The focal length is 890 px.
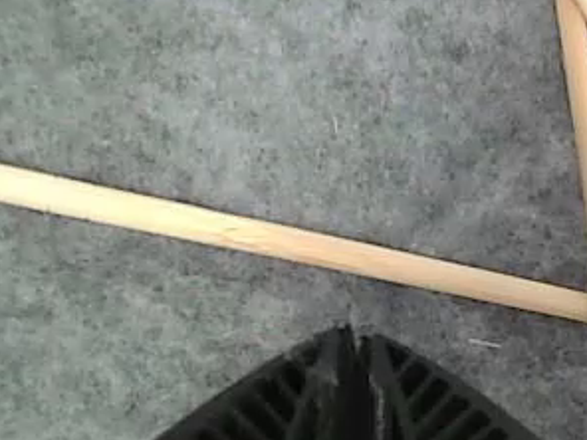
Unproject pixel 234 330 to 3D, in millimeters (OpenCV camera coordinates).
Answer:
(-9, 18, 150)

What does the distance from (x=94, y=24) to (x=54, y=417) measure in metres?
0.063

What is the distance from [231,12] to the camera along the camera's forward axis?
0.160 metres

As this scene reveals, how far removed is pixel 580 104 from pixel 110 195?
9.1 centimetres

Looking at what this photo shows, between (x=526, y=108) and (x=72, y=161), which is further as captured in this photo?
(x=526, y=108)

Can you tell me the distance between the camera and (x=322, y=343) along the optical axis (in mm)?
130

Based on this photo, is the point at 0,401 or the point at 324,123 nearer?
the point at 0,401

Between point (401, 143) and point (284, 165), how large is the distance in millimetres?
23

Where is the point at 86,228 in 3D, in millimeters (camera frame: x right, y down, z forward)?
(-32, 1, 147)

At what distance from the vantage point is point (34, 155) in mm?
148

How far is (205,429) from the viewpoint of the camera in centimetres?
10.8

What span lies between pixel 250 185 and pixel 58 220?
0.031 metres

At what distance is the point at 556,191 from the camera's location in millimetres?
171

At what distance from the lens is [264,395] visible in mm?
119

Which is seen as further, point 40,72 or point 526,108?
point 526,108

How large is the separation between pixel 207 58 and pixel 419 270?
0.052 meters

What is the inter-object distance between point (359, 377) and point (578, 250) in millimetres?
61

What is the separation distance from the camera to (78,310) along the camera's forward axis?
14.5 centimetres

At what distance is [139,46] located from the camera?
0.508 feet

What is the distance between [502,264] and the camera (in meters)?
0.165

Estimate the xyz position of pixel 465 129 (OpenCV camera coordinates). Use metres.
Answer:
(0.033, -0.017, 0.168)
